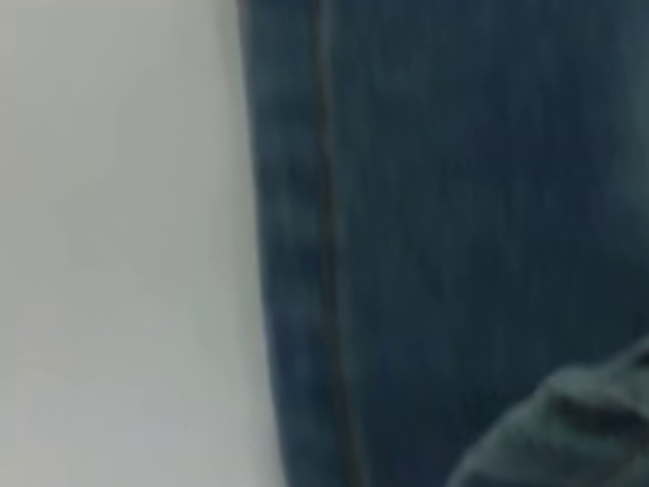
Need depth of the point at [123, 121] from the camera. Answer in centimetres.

Maybe 31.9cm.

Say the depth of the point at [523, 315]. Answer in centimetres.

Its depth is about 29.1cm.

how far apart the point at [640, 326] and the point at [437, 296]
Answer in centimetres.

Looks like 4.3cm.

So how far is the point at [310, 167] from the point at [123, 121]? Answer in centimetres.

Estimated: 4.3cm.

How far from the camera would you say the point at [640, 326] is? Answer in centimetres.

It's about 28.5cm away.

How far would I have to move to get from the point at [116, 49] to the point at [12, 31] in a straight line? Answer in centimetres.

~2.4cm

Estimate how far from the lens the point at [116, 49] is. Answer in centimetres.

Looks like 32.4cm.

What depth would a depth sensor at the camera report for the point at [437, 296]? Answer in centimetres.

Somewhere near 29.6cm.

